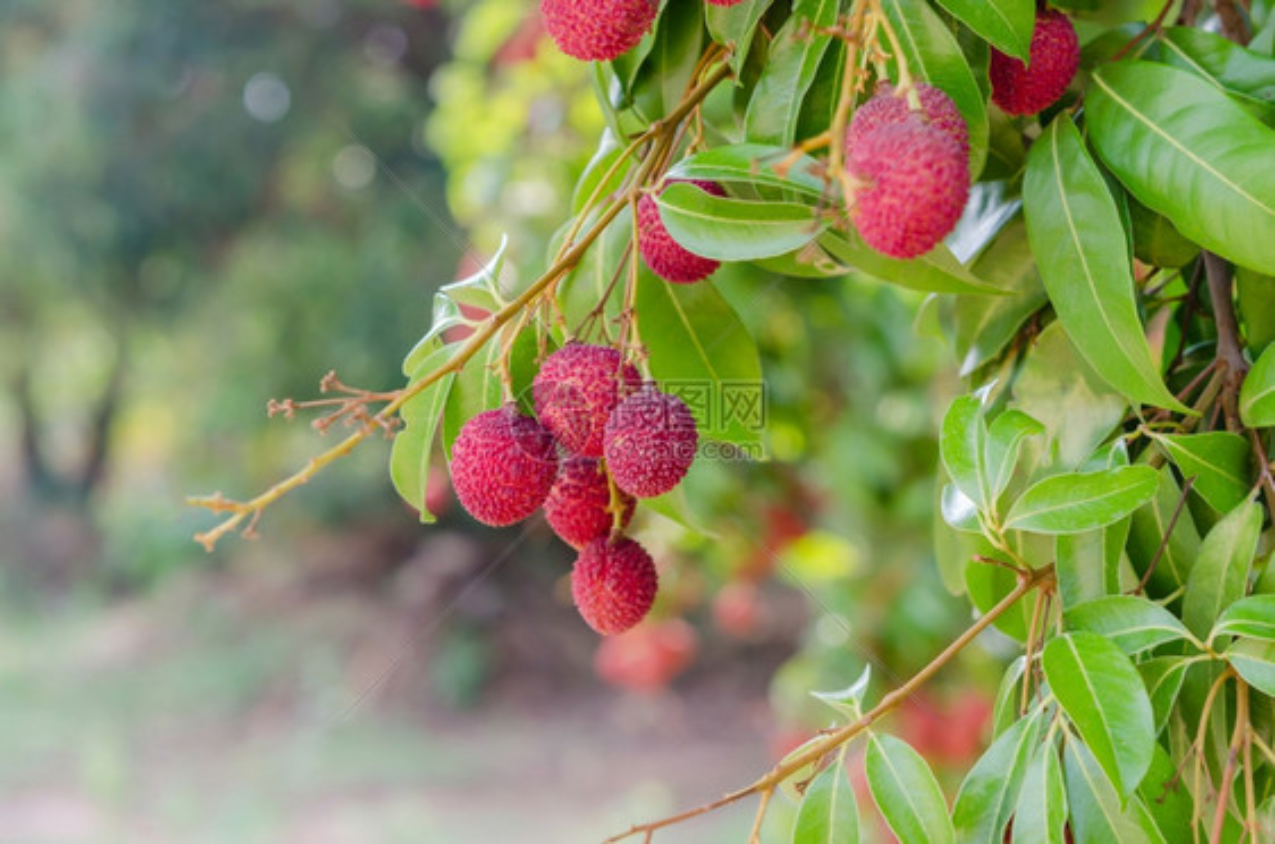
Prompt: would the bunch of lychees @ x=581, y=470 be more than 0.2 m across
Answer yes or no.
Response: no

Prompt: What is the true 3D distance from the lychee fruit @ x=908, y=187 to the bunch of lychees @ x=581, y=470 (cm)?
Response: 17.5

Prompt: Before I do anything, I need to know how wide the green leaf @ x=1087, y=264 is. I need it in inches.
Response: 1.0

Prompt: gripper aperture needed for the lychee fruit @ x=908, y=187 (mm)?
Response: 35

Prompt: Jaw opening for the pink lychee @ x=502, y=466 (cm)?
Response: 3.1

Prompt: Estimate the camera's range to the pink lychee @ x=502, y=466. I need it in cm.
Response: 56.5

